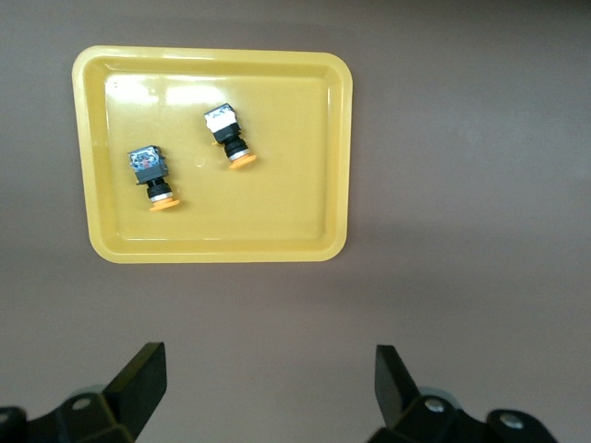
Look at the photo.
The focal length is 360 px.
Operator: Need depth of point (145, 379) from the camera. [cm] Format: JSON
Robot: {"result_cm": 12.9}
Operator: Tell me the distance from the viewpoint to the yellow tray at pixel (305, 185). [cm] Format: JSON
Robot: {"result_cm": 49.0}
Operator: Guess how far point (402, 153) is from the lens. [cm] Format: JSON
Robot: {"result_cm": 48.9}
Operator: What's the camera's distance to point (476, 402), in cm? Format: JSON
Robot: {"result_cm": 58.0}
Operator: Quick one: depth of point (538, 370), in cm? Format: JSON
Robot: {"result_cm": 57.7}
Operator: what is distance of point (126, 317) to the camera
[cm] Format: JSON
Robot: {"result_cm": 50.6}
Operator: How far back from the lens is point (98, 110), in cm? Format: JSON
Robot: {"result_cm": 43.9}
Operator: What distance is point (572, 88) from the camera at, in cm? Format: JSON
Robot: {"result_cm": 48.9}
